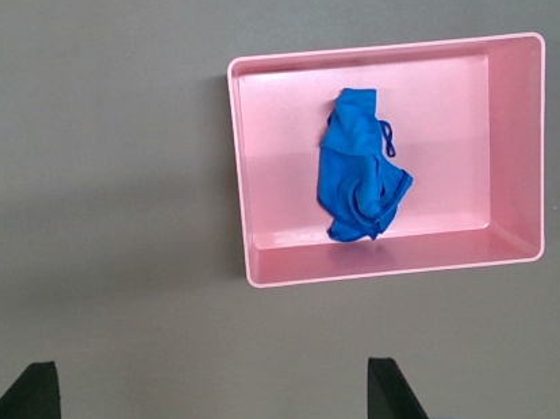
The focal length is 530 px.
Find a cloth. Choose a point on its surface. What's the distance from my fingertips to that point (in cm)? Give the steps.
Where the fingertips would meet: at (213, 369), depth ≈ 16.4 cm
Cloth: at (360, 187), depth ≈ 59.5 cm
Forward = object depth − fingertip depth = 59.5 − 16.4 = 43.1 cm
Right of the fingertips ≈ 13.8 cm
Down from the fingertips ≈ -5.1 cm
Straight-line distance = √(forward² + right² + down²) = √(43.1² + 13.8² + (-5.1)²) = 45.5 cm
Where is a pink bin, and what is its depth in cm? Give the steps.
Pixel: (463, 102)
Edges: (238, 173), (542, 145)
Apparent size = √((542 − 238)² + (173 − 145)²) = 305 px
Physical size ≈ 33.6 cm
Depth = focal length × physical size / apparent size = 530 × 33.6 / 305 = 58.4 cm
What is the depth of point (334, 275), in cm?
56.3
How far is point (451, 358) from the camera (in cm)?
68.3
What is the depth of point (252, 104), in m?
0.625
